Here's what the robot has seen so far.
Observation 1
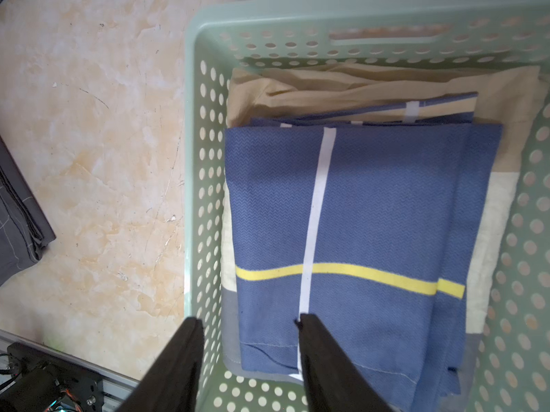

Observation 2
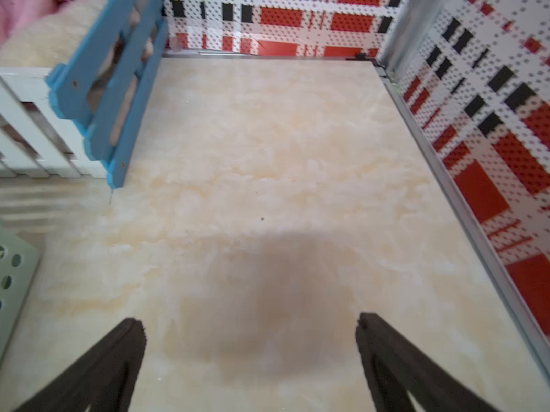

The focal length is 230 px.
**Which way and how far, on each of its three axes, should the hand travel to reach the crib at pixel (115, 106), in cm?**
12.1 to the left, 6.8 up and 16.4 forward

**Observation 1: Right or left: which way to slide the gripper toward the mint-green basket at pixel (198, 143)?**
left

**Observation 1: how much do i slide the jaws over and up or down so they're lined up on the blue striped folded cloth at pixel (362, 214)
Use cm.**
8.5 to the right and 0.6 up

